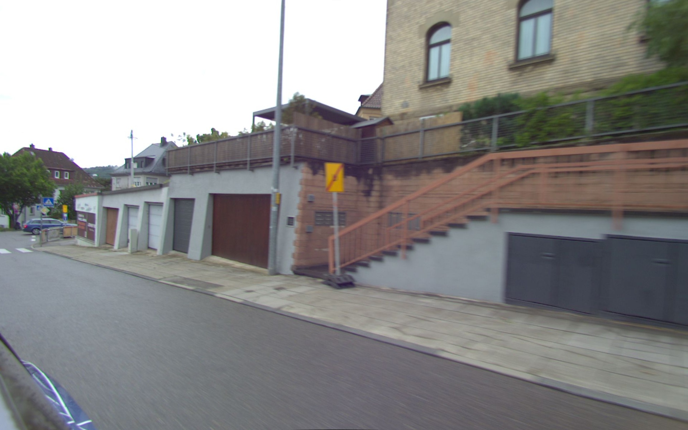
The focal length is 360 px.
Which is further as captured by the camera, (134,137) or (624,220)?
(134,137)

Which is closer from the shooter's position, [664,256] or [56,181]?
[664,256]

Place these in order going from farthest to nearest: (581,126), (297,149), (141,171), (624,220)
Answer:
(141,171) > (297,149) > (581,126) > (624,220)

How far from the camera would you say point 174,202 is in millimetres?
15511

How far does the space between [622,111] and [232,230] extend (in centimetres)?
1095

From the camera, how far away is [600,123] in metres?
7.40

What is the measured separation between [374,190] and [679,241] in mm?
6976

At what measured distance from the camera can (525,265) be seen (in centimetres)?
561

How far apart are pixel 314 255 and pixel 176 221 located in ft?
28.1

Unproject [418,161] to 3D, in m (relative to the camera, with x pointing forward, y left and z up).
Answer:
(9.98, -2.22, 1.41)

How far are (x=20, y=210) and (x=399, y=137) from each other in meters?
58.4

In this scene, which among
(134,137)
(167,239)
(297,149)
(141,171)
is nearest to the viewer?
(297,149)

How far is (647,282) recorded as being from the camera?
4.63 metres

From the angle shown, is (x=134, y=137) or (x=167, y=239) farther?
(x=134, y=137)

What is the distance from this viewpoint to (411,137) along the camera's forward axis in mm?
10416

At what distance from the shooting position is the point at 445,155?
971cm

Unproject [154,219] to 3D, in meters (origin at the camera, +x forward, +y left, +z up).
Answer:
(17.06, 8.79, -0.24)

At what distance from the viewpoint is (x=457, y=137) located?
9517mm

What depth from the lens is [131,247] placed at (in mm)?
19375

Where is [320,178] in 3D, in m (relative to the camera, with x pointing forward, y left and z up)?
(9.85, 0.49, 0.93)

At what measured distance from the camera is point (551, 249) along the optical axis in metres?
5.40

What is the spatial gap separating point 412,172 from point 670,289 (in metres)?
6.31

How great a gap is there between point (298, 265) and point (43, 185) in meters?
53.9
